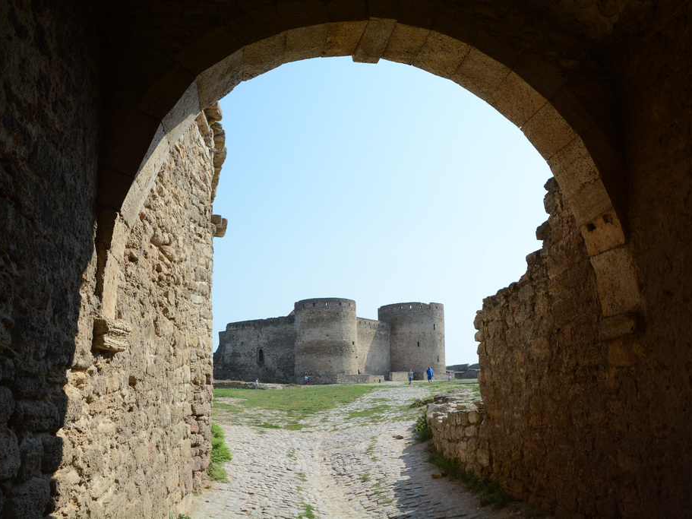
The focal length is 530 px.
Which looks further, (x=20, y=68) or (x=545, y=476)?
(x=545, y=476)

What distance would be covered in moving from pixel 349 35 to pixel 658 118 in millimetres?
2148

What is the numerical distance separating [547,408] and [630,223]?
5.59 ft

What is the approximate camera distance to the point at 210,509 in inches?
205

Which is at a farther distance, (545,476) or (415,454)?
(415,454)

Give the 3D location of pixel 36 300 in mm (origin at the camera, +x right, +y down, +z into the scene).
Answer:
(-1291, 172, 2196)

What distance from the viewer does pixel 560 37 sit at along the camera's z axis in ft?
12.9

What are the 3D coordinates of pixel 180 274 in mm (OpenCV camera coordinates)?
(-1621, 149, 5157)

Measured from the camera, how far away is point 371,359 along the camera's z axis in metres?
32.9

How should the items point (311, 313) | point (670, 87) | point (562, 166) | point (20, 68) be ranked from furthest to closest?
point (311, 313) > point (562, 166) > point (670, 87) > point (20, 68)

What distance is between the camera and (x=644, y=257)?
3.43m

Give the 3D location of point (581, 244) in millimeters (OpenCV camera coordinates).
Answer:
(1843, -118, 4149)

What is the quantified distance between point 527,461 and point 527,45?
3465 mm

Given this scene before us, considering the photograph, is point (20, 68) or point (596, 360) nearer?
point (20, 68)

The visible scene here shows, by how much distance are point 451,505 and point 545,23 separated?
449 cm

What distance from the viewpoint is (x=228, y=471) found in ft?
22.4

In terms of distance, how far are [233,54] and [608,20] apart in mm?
2655

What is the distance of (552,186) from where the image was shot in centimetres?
472

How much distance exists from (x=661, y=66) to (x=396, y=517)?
4554 mm

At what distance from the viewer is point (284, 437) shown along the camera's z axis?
1027 centimetres

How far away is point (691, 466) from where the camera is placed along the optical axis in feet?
9.68

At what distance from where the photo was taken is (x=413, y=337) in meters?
34.0

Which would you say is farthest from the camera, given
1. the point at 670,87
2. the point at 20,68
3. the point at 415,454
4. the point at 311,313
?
the point at 311,313
